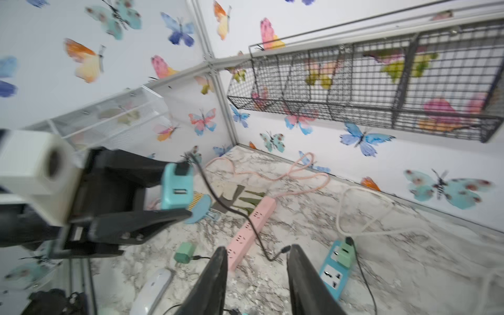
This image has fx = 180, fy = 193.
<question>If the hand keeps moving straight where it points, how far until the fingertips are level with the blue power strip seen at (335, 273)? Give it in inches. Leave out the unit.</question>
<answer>6.6</answer>
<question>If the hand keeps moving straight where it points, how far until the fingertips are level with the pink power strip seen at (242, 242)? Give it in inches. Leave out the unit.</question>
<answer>10.5</answer>
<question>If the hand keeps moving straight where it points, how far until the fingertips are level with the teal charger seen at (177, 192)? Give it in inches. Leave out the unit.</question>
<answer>2.6</answer>
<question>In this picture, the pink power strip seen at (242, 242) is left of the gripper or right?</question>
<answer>left</answer>
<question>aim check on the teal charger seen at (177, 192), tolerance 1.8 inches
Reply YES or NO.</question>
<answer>NO</answer>
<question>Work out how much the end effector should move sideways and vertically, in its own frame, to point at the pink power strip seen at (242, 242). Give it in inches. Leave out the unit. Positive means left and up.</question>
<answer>(1.3, -12.5)</answer>
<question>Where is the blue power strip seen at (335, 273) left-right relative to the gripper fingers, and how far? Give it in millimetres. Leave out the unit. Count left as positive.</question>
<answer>-170</answer>
